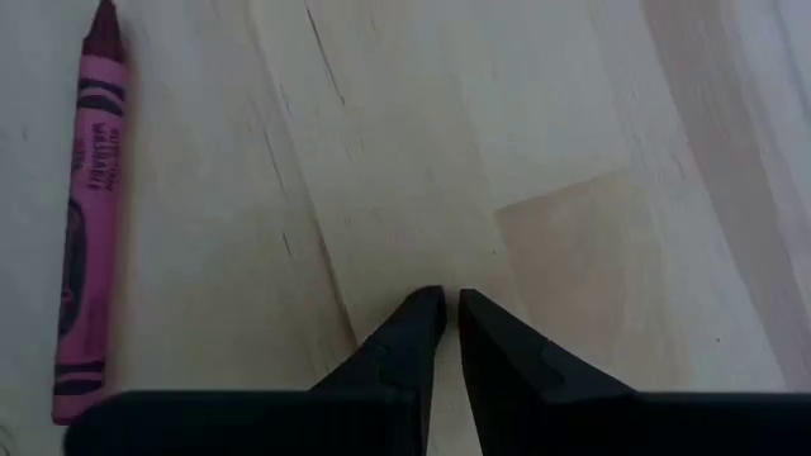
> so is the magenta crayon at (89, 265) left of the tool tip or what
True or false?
true
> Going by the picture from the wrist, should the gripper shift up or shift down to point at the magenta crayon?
up
